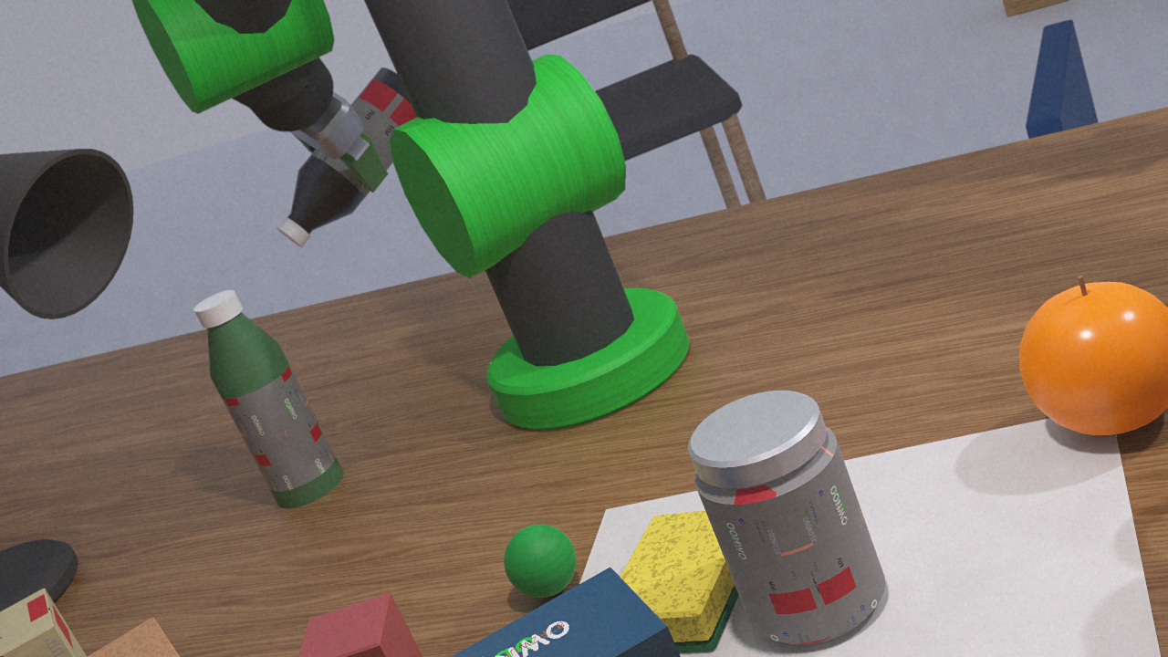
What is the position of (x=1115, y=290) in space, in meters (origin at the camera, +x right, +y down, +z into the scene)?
(0.263, -0.019, 0.720)

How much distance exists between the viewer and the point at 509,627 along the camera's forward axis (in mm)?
657

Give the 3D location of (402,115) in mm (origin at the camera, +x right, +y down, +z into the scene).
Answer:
(-169, -199, 1359)

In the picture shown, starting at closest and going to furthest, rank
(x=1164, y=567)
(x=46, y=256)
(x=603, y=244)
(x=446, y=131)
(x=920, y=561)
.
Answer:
(x=1164, y=567) < (x=920, y=561) < (x=46, y=256) < (x=446, y=131) < (x=603, y=244)

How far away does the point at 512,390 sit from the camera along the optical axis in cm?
99.0

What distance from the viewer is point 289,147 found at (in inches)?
227.28

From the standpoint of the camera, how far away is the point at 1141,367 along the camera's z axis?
2.291 feet

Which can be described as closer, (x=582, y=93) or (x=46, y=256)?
(x=46, y=256)

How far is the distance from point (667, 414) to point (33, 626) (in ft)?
1.32

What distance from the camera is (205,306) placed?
3.257ft

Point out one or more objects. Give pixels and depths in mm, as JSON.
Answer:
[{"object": "bottle", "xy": [334, 179], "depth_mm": 1341}, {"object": "ball", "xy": [539, 560], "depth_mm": 779}]

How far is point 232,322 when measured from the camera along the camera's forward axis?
993 mm

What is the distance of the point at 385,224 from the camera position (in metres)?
4.21

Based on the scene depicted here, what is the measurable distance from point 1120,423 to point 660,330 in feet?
1.14

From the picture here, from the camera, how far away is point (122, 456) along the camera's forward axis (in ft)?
4.14

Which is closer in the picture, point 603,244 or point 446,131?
point 446,131

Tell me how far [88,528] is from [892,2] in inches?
142.78

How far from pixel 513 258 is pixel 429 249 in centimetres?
288.4
